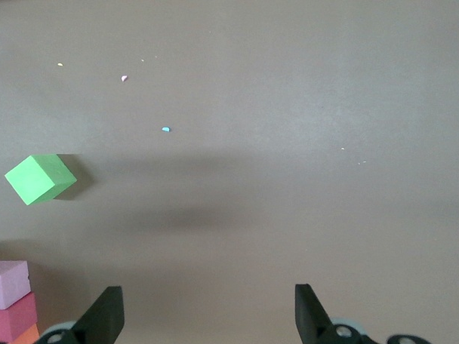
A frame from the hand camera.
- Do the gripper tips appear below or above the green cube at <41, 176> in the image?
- below
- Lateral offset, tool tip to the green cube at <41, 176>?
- 276 millimeters to the left
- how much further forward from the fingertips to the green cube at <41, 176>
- 293 millimeters
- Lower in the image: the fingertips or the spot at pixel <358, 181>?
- the fingertips
